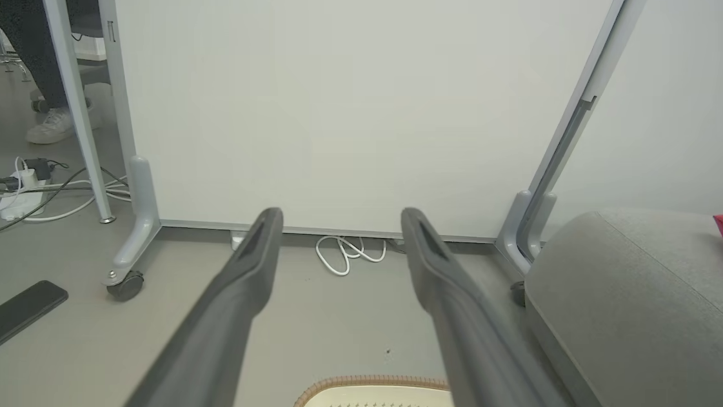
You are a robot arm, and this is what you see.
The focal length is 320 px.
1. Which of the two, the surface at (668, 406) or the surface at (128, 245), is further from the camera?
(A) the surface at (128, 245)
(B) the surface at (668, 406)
A
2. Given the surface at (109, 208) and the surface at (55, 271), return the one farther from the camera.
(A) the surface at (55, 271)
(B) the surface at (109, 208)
B
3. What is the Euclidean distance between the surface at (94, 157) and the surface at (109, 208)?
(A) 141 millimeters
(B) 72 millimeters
A
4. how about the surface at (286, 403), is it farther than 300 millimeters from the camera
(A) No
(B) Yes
B
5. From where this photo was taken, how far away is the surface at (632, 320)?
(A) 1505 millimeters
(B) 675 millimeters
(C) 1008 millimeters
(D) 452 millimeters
D
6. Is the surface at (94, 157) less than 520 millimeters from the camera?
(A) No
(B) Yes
A
